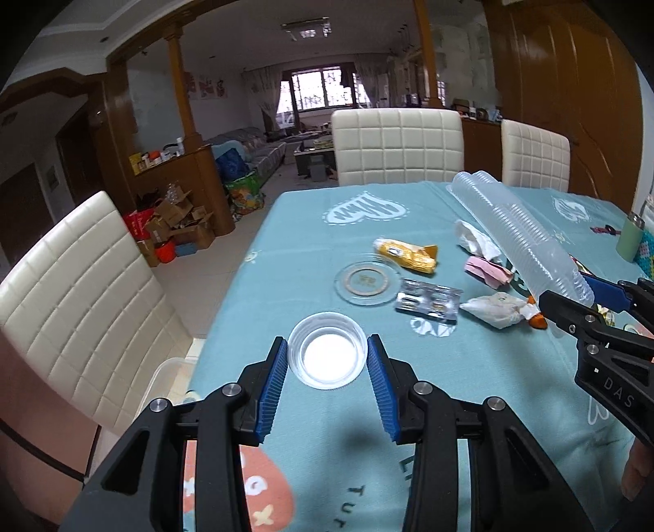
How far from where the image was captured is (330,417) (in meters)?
0.187

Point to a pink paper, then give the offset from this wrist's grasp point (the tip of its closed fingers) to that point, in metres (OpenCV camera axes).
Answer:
(489, 270), offset (0.205, -0.044, 0.140)

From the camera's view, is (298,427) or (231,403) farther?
(298,427)

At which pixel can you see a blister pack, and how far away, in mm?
[429,303], 266 mm

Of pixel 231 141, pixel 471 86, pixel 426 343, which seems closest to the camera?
pixel 426 343

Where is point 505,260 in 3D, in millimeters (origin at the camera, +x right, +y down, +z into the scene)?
(269, -27, 309)

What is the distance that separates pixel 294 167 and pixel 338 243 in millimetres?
3881

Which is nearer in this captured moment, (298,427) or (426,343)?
(298,427)

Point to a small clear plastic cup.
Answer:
(327, 355)

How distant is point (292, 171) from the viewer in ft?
11.961

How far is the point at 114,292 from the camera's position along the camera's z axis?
401 millimetres

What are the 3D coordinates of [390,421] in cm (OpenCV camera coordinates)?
(2.0, 4.6, 6.9)

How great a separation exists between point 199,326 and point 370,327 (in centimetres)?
137.0

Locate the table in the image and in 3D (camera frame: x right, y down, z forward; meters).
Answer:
[307, 229], at (-0.035, -0.086, 0.441)

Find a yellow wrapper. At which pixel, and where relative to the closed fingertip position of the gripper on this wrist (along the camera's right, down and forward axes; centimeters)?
(407, 254), offset (10.4, -6.6, 18.3)

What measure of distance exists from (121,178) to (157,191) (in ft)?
1.551

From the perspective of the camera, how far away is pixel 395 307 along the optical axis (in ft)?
0.888

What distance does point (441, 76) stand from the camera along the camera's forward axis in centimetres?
167.1

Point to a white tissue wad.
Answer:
(497, 309)

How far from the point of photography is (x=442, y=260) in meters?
0.327

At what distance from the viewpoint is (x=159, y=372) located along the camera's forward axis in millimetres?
397

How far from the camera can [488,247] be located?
0.288 meters

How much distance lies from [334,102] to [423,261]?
5.853m
